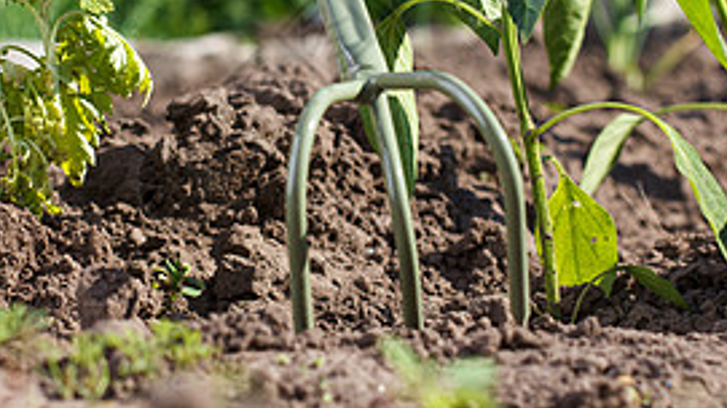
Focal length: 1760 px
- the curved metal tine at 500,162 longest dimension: 9 centimetres.
